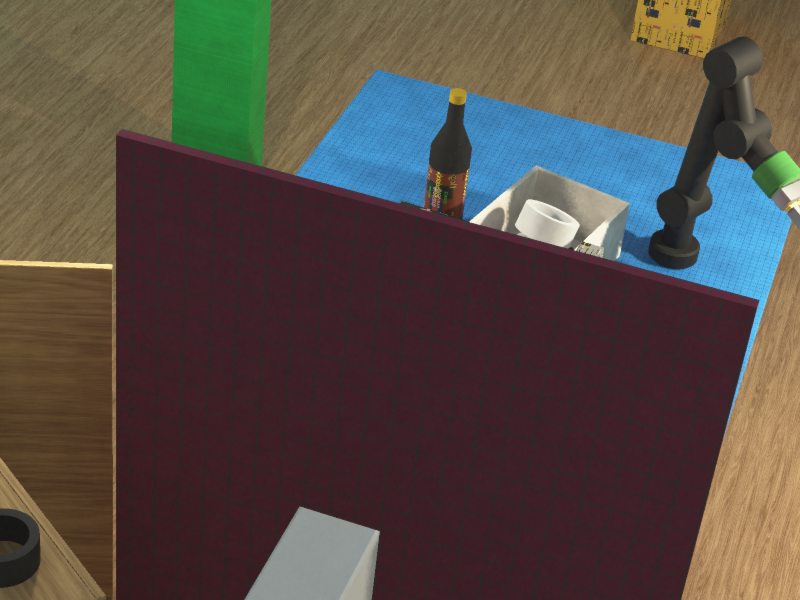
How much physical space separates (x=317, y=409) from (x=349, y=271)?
276 millimetres

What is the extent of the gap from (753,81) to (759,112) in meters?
2.228

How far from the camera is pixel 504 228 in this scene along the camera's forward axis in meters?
3.386

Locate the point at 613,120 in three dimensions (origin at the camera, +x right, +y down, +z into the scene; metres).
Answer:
(0.603, -0.507, 5.117)

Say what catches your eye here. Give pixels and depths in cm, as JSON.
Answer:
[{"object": "bottle", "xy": [449, 161], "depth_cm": 329.8}]

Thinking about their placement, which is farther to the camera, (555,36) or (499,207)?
(555,36)

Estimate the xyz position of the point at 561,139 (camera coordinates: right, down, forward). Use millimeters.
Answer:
(334, -332, 3750)

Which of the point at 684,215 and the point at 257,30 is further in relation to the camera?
the point at 257,30

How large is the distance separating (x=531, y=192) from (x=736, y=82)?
0.476 meters

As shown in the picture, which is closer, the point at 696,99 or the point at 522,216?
the point at 522,216

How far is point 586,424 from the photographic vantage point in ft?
8.741

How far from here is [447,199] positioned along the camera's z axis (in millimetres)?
3347

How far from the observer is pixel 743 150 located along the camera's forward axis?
3.181 meters

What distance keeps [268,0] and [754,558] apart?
1.744 metres

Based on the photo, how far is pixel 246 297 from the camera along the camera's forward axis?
9.015 feet

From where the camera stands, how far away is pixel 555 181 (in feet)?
11.178

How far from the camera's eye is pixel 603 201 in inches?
132.61

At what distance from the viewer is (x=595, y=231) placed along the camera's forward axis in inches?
128.44
